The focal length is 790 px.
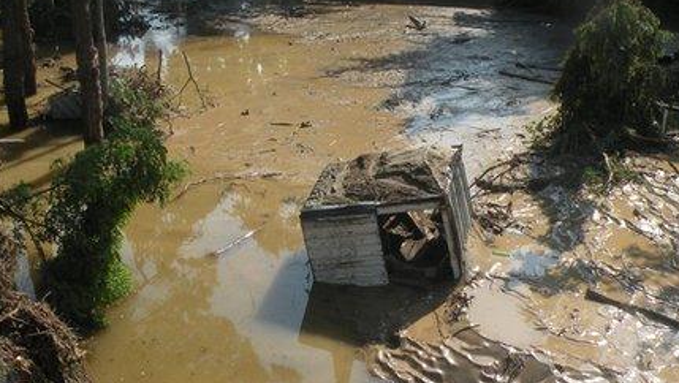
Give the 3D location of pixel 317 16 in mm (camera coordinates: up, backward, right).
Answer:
(4558, -20764, -569)

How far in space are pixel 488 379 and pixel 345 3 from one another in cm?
1657

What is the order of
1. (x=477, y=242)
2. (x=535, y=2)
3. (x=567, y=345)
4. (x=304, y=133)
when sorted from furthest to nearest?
(x=535, y=2) → (x=304, y=133) → (x=477, y=242) → (x=567, y=345)

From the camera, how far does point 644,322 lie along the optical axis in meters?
7.69

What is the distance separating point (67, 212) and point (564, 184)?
6.28 m

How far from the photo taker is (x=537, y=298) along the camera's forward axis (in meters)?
8.21

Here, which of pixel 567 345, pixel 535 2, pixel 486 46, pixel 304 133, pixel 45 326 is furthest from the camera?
pixel 535 2

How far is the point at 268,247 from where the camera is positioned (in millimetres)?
9604

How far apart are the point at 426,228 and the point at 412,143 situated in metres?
3.44

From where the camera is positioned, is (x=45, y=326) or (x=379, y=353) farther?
(x=379, y=353)

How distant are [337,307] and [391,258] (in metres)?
0.82

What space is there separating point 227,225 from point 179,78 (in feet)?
21.5

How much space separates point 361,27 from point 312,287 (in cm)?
1203

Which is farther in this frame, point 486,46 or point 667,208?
point 486,46

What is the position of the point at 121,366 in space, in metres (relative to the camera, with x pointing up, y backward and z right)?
(-1.68, -7.67, -2.10)

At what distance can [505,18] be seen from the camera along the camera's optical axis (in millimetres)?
20085

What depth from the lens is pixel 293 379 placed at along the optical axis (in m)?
7.51

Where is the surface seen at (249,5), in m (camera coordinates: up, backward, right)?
(5.12, -22.03, -2.47)

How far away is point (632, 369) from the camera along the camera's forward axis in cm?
704

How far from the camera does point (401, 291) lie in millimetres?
8332

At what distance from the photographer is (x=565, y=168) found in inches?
431

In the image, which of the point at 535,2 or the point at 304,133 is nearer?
the point at 304,133

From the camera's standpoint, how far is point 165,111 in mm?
13489
